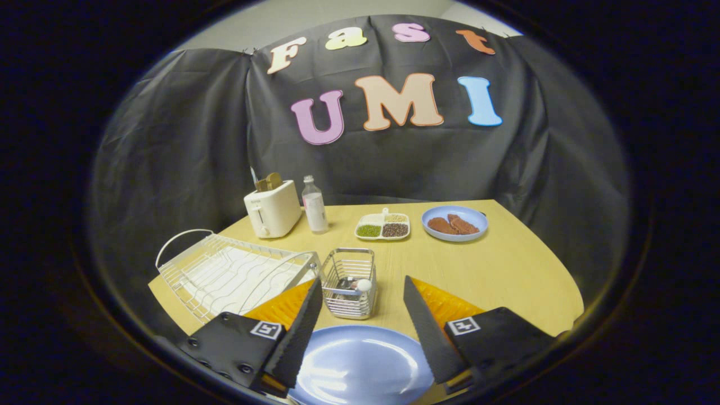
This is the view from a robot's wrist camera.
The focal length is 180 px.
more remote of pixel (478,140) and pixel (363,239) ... pixel (478,140)
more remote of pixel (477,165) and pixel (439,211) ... pixel (477,165)
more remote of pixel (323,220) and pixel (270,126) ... pixel (270,126)
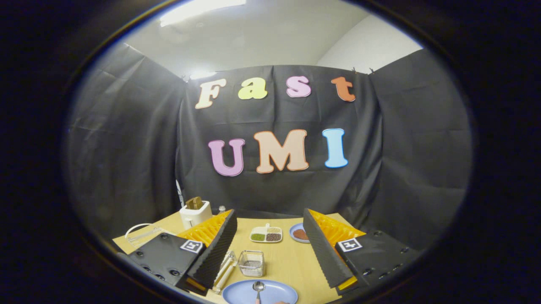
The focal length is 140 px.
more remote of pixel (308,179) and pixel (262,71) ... pixel (262,71)
